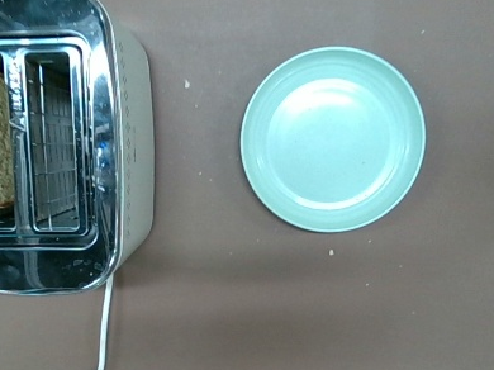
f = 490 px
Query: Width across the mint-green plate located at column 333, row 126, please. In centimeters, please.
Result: Approx. 19.8 cm
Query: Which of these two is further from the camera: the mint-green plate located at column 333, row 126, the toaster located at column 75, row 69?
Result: The mint-green plate
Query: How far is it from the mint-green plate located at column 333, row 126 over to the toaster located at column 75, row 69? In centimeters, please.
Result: Approx. 29.3 cm
